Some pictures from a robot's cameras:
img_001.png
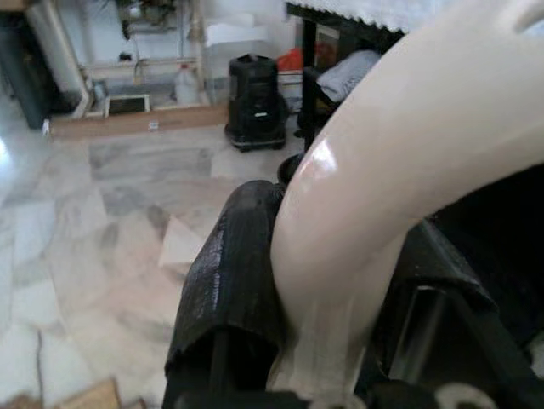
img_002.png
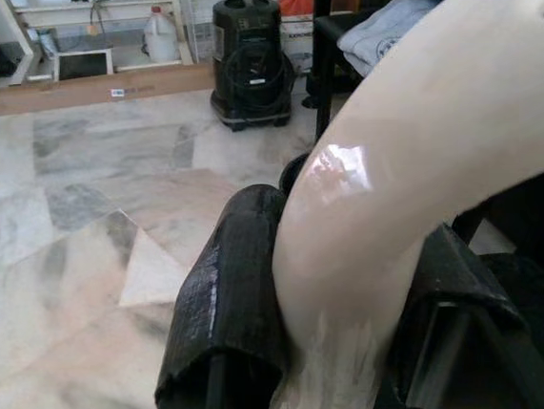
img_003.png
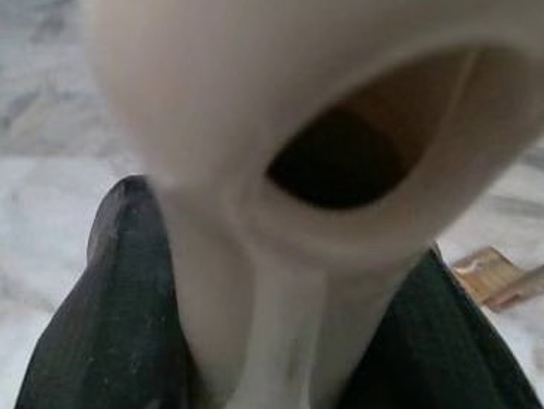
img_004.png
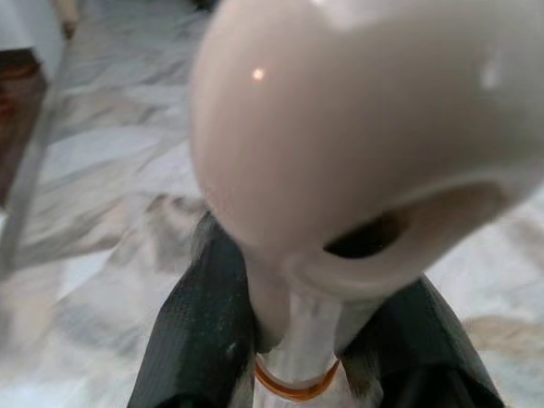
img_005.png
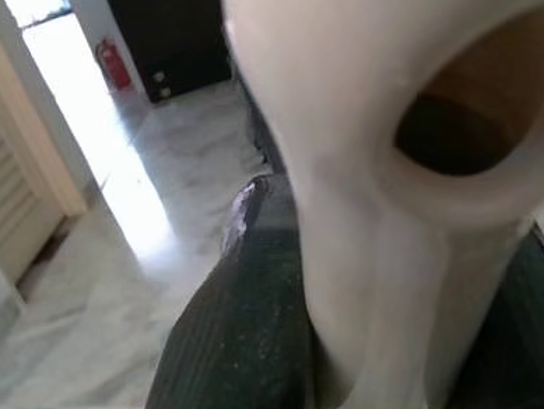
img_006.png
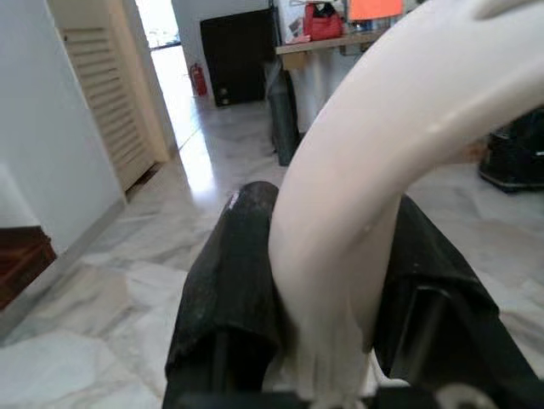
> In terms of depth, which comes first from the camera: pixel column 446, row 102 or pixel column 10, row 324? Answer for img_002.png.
pixel column 446, row 102
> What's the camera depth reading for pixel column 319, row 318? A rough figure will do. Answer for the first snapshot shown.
approximately 6 centimetres
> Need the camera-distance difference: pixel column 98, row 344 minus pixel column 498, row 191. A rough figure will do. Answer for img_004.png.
approximately 82 centimetres
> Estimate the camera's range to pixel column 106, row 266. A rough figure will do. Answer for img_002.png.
approximately 102 centimetres
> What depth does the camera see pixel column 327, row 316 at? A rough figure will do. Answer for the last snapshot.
approximately 6 centimetres
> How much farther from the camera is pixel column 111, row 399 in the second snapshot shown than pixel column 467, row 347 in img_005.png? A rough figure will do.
72 centimetres
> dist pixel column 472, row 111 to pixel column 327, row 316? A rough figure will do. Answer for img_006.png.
approximately 4 centimetres
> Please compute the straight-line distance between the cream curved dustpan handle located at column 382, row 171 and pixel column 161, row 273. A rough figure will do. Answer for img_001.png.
approximately 111 centimetres
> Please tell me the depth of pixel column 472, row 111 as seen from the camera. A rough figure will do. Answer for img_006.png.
approximately 6 centimetres
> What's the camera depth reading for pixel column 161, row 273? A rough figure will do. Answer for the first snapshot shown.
approximately 109 centimetres
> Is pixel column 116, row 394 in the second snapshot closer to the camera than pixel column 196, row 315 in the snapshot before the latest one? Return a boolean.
false
